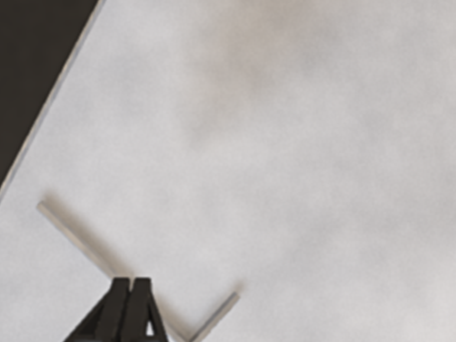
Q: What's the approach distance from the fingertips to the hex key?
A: 3 cm
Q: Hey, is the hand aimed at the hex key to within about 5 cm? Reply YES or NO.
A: YES
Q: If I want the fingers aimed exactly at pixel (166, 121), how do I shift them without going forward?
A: 1 cm right / 4 cm up
